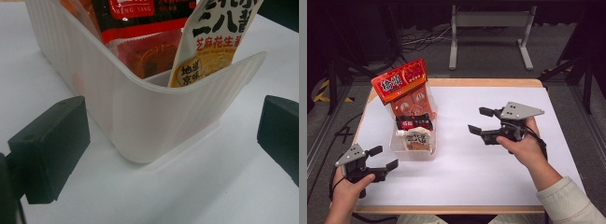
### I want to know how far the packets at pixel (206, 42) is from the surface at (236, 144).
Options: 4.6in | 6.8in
4.6in

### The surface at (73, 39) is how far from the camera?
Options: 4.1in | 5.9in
5.9in

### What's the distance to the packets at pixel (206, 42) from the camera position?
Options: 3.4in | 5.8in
5.8in

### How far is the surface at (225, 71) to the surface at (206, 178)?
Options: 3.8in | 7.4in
3.8in

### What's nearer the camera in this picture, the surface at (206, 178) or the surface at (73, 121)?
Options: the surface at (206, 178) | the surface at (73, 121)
the surface at (73, 121)

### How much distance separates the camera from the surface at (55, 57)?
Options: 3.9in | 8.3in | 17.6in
8.3in

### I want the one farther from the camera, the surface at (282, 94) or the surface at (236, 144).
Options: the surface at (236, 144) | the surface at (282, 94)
the surface at (282, 94)

